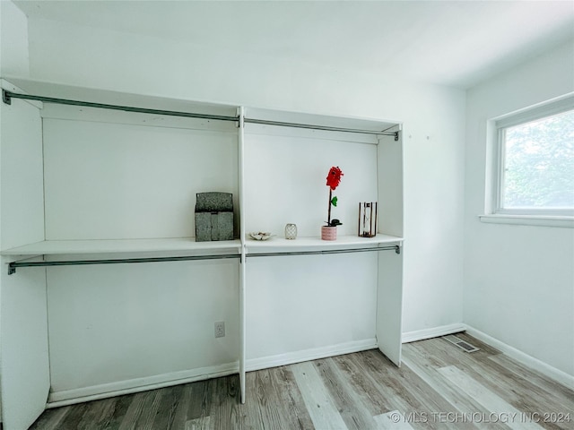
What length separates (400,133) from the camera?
1.73m

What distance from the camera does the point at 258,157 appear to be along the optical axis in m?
1.72

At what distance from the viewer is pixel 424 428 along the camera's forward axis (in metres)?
1.30

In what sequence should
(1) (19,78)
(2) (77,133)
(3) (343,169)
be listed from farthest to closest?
(3) (343,169), (2) (77,133), (1) (19,78)

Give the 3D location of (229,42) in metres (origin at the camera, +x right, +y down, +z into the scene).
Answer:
(-0.39, -1.17, 1.59)

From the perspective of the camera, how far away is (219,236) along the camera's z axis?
1.50 meters

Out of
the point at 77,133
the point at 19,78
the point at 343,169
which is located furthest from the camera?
the point at 343,169

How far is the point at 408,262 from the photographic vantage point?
2.13 meters

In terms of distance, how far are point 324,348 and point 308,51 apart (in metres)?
2.29

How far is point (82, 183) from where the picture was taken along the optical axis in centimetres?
145

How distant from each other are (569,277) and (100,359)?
318 centimetres

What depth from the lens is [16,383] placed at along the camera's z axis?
119 centimetres

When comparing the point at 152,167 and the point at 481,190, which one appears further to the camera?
the point at 481,190

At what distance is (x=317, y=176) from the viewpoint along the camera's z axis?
1.86m

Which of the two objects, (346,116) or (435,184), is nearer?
(346,116)

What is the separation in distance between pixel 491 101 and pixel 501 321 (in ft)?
6.23

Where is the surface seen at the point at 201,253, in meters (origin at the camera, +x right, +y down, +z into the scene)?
(-0.60, 0.27, 1.65)

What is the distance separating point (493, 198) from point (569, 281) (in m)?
0.79

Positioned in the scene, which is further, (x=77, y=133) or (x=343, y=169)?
(x=343, y=169)

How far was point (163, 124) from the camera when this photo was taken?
154 centimetres

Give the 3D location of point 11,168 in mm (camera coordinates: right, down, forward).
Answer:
(-1401, -235, 1195)

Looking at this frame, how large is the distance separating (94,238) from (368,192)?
6.50 ft

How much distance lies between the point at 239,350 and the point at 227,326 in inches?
7.8
